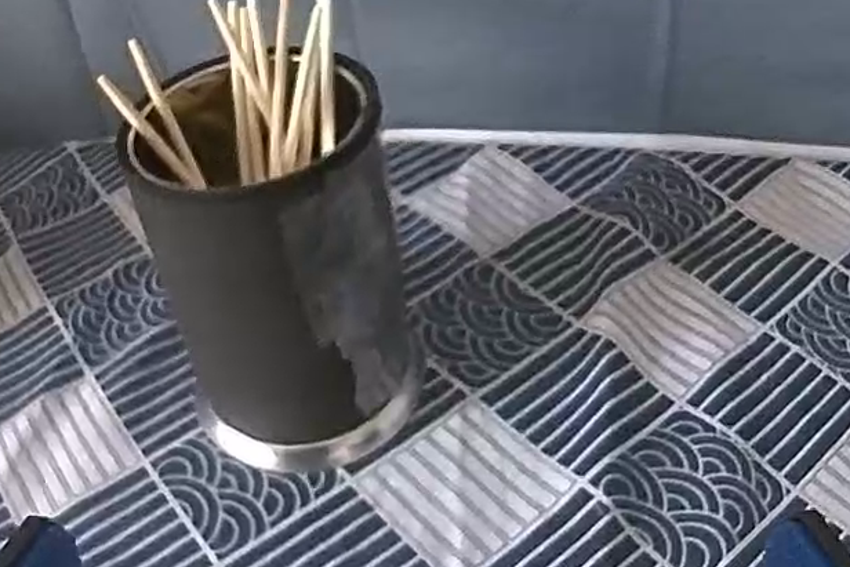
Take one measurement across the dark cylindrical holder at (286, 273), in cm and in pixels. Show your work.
Physical span ≈ 10.0 cm
Edges: (161, 280), (397, 245)
Apparent span = sqrt((397 - 161)^2 + (280 - 245)^2) = 239 px
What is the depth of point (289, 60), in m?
0.364
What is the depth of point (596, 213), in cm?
51.6
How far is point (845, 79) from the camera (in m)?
0.490
